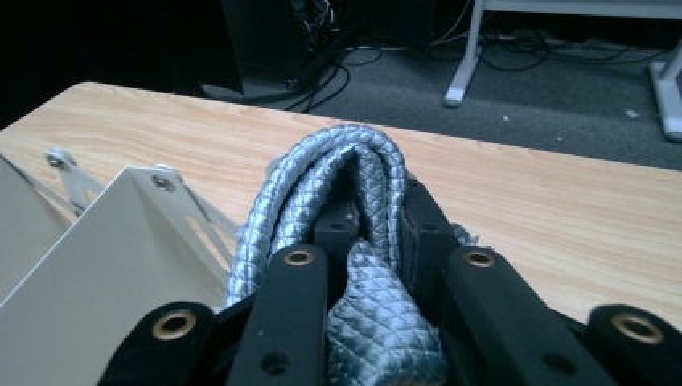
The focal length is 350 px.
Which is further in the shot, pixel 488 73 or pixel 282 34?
pixel 488 73

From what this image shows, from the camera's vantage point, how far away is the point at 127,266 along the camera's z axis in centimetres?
14.7

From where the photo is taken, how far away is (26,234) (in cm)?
20.7

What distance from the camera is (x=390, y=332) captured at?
66mm

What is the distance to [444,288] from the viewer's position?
0.243 ft

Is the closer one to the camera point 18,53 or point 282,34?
point 18,53

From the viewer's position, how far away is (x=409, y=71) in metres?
1.630

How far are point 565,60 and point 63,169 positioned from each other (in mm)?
1870

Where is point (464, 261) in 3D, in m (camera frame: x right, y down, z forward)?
(0.025, 0.014, 0.071)

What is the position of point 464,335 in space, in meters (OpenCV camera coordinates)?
(0.023, 0.027, 0.065)

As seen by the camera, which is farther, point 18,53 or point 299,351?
point 18,53

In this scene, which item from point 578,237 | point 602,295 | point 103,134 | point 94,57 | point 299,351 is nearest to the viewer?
point 299,351

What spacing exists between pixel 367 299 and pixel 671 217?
1.041 ft

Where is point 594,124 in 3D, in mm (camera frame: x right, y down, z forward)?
(909, -244, 1242)

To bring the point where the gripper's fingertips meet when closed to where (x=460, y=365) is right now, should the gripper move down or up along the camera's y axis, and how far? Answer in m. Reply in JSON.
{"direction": "down", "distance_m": 0.024}

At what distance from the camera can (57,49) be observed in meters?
1.070

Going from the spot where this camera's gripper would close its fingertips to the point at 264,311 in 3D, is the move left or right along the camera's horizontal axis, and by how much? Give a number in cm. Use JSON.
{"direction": "left", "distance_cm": 2.1}

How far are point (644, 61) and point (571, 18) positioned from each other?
0.359m

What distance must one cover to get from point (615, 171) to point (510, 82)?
134.0 cm

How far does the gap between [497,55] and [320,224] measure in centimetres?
183.0

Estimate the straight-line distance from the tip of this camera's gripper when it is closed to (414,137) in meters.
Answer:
0.272

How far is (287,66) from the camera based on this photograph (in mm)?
1518

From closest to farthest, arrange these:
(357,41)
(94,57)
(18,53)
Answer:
(18,53), (94,57), (357,41)

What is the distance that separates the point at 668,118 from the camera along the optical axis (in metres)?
1.168

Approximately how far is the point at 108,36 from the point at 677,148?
1.911 meters

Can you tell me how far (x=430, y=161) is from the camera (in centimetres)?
34.0

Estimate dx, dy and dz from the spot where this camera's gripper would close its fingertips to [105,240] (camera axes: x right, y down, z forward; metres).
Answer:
(-0.100, 0.012, 0.023)
